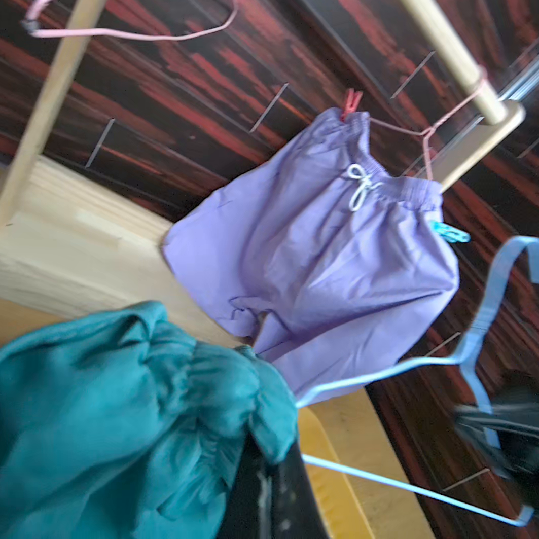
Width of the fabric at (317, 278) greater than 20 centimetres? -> yes
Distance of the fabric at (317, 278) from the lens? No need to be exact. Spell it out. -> fifty centimetres
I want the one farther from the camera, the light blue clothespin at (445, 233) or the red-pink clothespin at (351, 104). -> the red-pink clothespin
